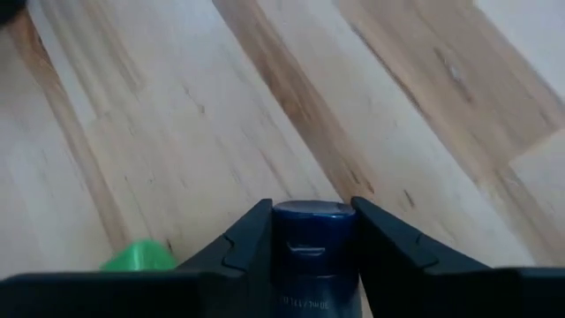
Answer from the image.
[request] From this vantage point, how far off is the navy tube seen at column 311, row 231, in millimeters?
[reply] Approximately 84 mm.
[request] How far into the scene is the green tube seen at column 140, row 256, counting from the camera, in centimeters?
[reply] Roughly 10.4 cm.
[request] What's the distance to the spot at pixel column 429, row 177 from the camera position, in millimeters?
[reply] I'd say 109 mm.
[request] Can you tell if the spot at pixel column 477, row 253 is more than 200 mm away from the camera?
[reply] Nope.
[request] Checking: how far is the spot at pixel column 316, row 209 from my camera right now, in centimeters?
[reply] Maybe 9.1 cm.
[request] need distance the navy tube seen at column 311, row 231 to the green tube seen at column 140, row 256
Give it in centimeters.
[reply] Straight line: 6.5 cm.
